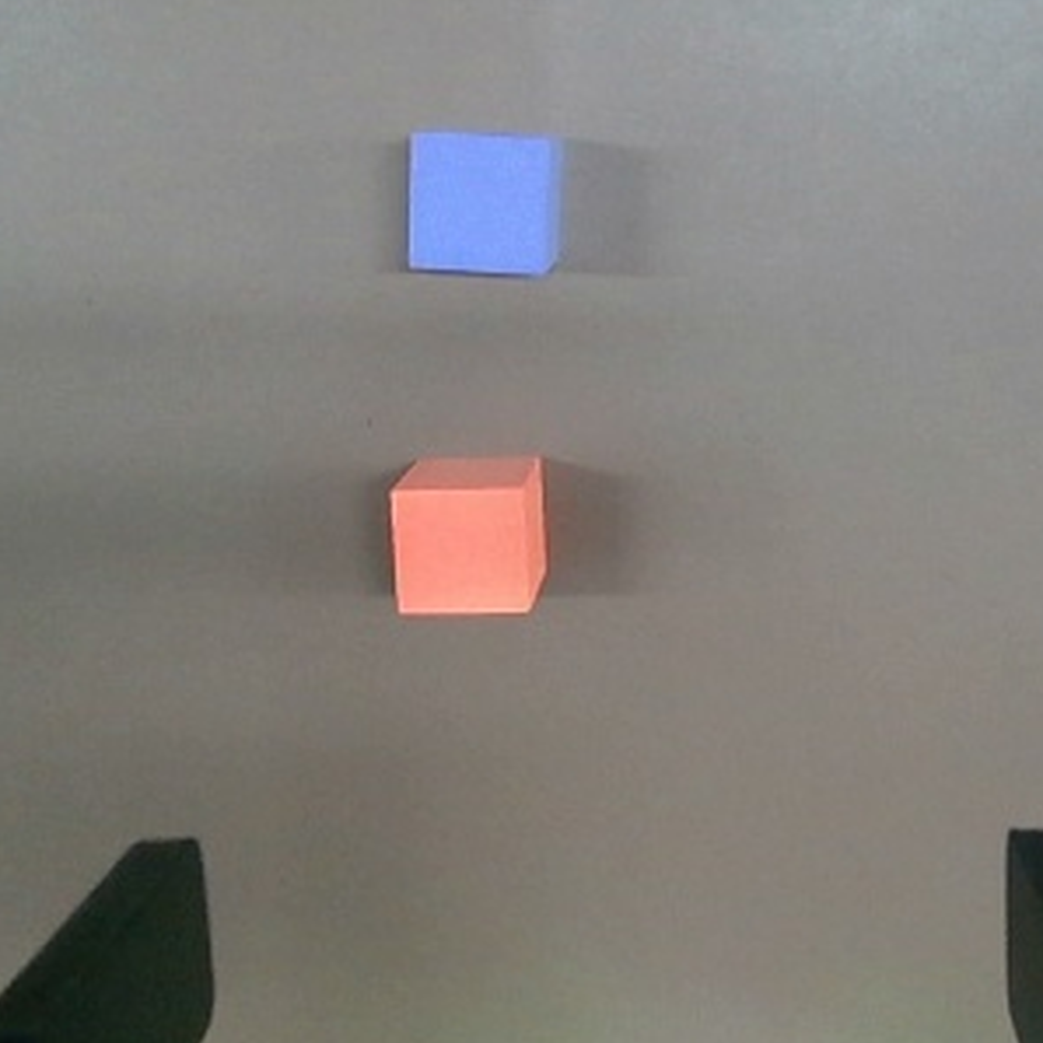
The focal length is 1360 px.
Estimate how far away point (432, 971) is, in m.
0.735
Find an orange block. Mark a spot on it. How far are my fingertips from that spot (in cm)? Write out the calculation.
Where the fingertips would meet: pixel (609, 855), depth ≈ 16.4 cm
Orange block: pixel (467, 512), depth ≈ 62.2 cm
Ahead = object depth − fingertip depth = 62.2 − 16.4 = 45.8 cm
Right of the fingertips ≈ -9.5 cm
Down from the fingertips ≈ 0.9 cm
Straight-line distance = √(ahead² + right² + down²) = √(45.8² + (-9.5)² + 0.9²) = 46.8 cm
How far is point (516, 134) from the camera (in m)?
0.646
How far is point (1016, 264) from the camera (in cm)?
65.2
